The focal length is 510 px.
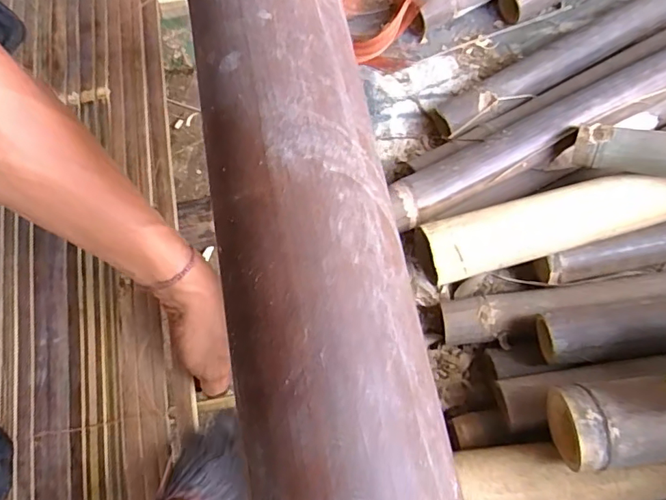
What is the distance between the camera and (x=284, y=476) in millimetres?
148

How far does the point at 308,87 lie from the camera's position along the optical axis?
17.9cm

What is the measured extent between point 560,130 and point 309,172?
0.613m

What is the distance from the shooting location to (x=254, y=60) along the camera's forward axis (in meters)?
0.181

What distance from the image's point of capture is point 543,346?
2.055 ft

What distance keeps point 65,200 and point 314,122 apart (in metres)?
0.197

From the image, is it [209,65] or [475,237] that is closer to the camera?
[209,65]

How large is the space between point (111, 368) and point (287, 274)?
323 millimetres

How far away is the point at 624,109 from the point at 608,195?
144mm

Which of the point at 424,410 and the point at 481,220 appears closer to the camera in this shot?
the point at 424,410

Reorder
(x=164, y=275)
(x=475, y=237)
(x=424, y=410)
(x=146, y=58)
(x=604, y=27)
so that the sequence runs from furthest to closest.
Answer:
(x=604, y=27), (x=475, y=237), (x=146, y=58), (x=164, y=275), (x=424, y=410)

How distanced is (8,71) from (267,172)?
18.7 centimetres

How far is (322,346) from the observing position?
0.500ft

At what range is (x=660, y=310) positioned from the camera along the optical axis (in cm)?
60.5

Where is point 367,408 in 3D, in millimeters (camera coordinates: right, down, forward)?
(10, 45, 148)

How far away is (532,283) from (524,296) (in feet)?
0.082

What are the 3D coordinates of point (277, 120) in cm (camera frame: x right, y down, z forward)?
(-1.9, -4.5, 17.3)

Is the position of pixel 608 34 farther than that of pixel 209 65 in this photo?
Yes

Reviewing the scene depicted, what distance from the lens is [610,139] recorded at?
0.632 m

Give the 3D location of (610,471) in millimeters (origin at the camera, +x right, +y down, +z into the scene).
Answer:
(293, 233, 555)

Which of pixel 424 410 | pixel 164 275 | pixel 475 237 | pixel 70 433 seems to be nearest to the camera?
pixel 424 410

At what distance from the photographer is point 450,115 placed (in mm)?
762

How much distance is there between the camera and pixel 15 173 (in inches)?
10.90
